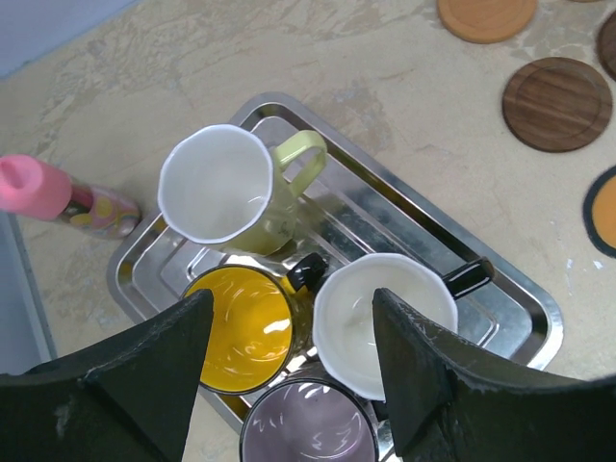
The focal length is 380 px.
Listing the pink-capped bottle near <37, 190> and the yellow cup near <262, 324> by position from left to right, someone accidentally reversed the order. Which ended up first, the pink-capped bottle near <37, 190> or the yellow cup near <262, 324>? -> the yellow cup
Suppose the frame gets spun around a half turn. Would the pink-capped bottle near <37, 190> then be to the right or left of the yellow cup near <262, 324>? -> right
